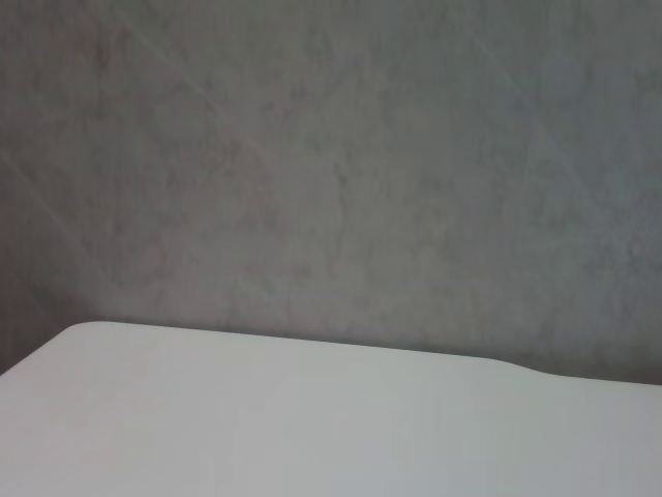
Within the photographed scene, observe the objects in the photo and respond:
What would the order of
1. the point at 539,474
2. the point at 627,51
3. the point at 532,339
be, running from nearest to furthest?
the point at 539,474 < the point at 627,51 < the point at 532,339

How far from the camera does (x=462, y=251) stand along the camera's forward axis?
1.831ft

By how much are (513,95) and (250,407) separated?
32.6 cm

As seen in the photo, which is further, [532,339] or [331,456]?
[532,339]

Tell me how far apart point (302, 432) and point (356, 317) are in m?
0.176

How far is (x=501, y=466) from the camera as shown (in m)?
0.404

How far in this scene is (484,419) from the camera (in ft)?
1.520

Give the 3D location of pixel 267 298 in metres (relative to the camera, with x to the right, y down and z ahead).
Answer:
(-0.053, 0.045, 0.591)

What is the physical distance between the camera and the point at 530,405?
1.613 feet

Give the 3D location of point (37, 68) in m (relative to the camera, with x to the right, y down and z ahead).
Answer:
(-0.251, -0.160, 0.558)

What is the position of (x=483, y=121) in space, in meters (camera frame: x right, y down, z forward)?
(0.133, -0.108, 0.529)

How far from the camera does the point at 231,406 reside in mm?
456

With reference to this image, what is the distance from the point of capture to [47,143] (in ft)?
1.883

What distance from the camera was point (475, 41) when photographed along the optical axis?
1.691ft

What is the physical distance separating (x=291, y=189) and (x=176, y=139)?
111mm

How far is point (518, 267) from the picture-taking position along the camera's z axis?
1.825 feet

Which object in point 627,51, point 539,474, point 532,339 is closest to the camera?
point 539,474

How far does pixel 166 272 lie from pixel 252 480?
10.74 inches

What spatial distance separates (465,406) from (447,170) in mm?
197

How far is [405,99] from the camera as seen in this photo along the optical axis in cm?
53.1

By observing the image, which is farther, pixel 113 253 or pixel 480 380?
pixel 113 253

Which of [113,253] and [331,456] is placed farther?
[113,253]

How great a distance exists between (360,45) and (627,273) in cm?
30.0
